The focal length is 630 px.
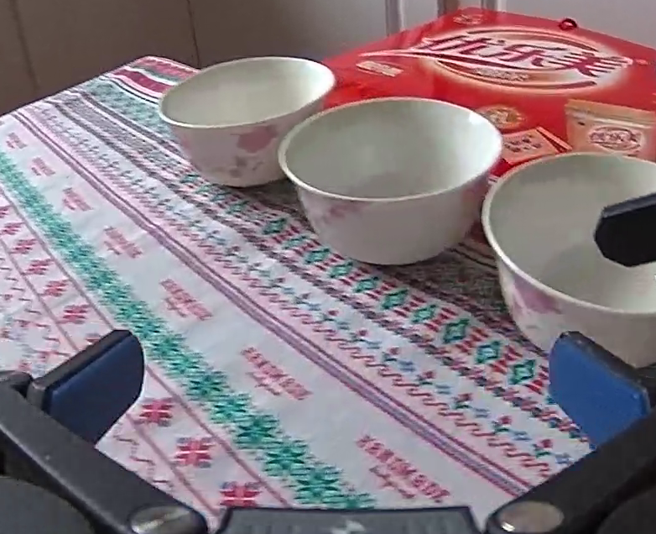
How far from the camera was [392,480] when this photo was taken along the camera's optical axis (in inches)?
8.56

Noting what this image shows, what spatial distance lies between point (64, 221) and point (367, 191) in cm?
19.4

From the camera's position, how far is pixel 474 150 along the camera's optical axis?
316 mm

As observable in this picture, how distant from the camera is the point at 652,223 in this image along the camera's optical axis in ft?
0.455

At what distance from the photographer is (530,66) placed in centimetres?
52.9

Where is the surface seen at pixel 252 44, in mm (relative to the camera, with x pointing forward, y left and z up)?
(1156, 149, 428)

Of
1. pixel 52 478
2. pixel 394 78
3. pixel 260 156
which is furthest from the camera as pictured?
pixel 394 78

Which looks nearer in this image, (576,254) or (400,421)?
(400,421)

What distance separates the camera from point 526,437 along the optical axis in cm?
22.4

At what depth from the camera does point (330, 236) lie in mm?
302

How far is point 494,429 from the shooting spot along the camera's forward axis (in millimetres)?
230

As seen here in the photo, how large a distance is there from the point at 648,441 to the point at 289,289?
23.8 cm

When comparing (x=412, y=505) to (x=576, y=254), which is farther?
(x=576, y=254)

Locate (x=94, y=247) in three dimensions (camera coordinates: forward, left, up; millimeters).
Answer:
(348, 136, 9)

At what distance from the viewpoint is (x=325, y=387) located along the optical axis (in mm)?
256

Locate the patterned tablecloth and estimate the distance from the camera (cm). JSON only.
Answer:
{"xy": [204, 297], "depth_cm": 30.8}

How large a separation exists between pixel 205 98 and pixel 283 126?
0.095 meters

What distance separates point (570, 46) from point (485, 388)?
0.451 m
